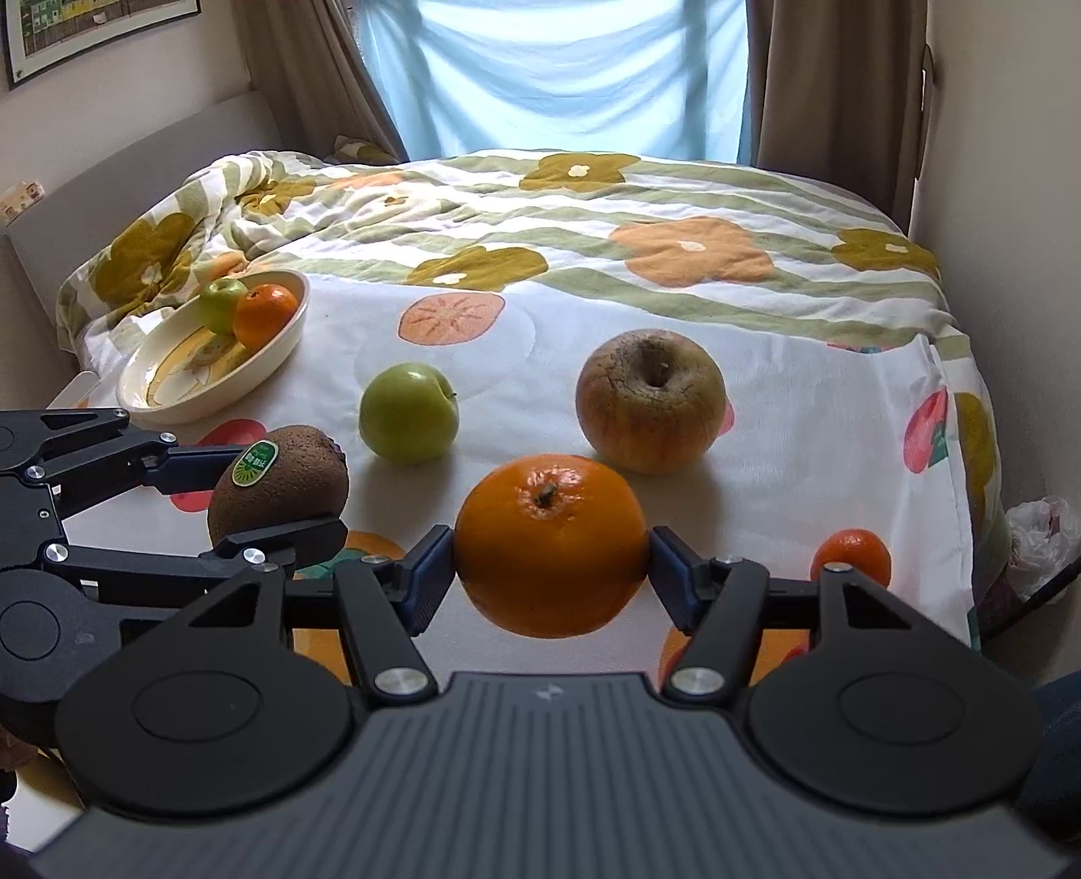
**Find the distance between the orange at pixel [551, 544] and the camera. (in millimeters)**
118 mm

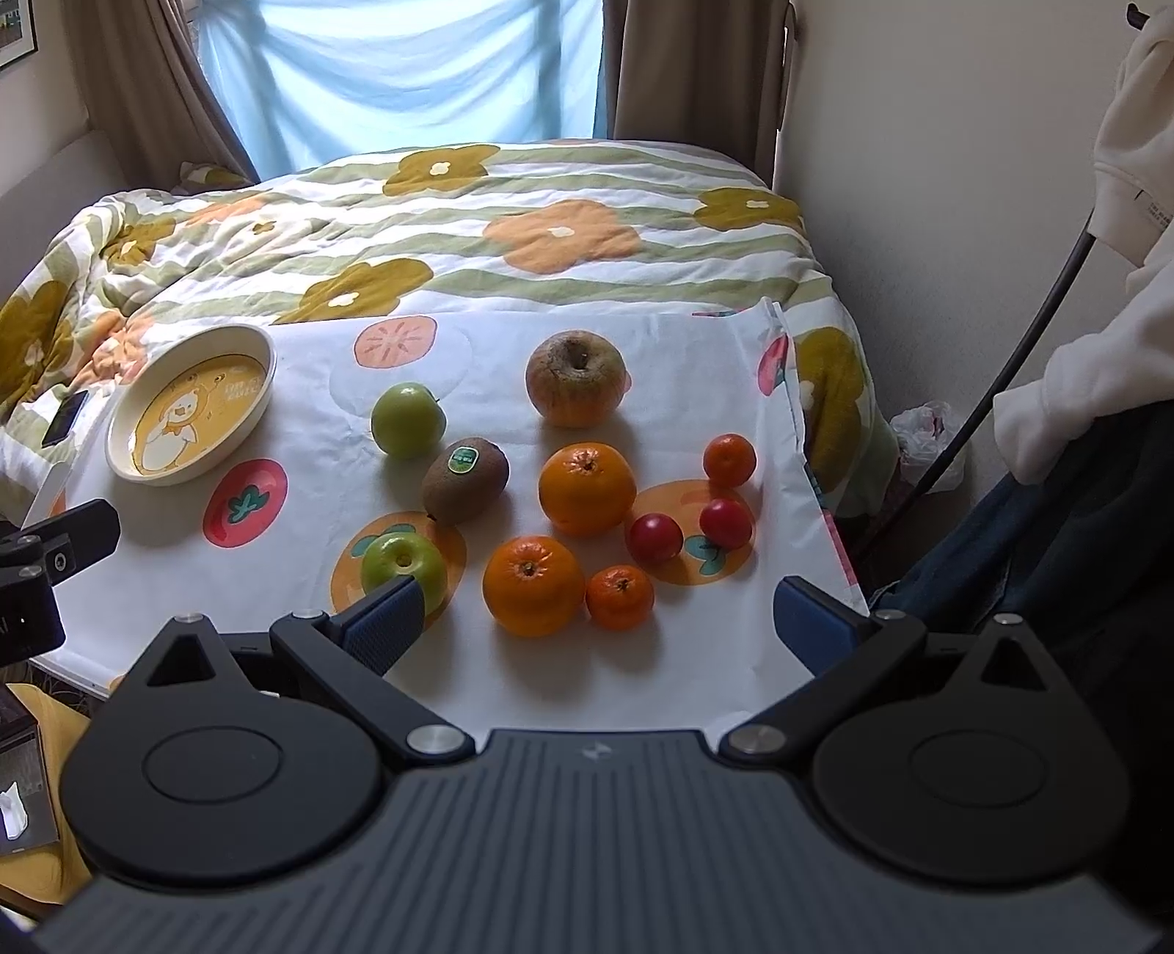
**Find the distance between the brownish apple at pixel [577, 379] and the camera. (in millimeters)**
376 mm

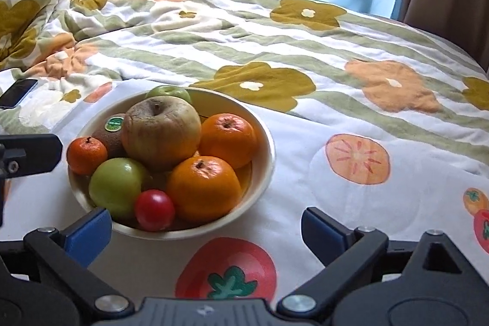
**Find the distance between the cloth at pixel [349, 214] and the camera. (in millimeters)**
279 mm

